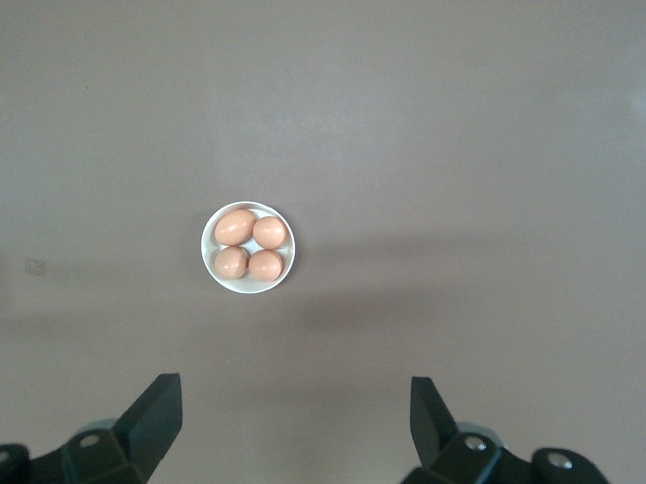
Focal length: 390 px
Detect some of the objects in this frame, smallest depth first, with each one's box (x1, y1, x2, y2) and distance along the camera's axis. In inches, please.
brown egg: [253, 217, 287, 250]; 19.1 in
brown egg: [249, 250, 283, 282]; 19.4 in
brown egg: [214, 247, 248, 280]; 19.5 in
brown egg: [214, 209, 256, 246]; 19.5 in
white bowl: [201, 201, 295, 294]; 20.0 in

